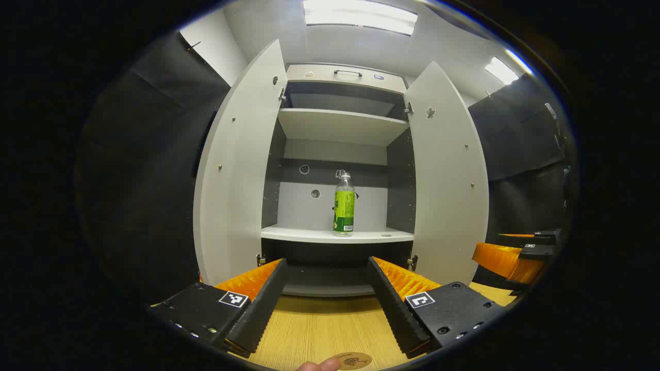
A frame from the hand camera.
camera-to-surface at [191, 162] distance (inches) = 26.7
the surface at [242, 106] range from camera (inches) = 9.2
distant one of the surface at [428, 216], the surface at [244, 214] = surface at [428, 216]
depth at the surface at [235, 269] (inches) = 9.1
